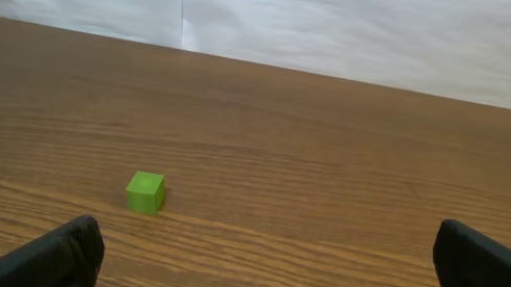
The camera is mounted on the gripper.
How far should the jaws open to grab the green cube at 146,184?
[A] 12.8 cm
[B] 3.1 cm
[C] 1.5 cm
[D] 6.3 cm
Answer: B
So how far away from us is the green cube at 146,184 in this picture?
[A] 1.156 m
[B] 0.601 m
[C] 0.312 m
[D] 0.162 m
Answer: C
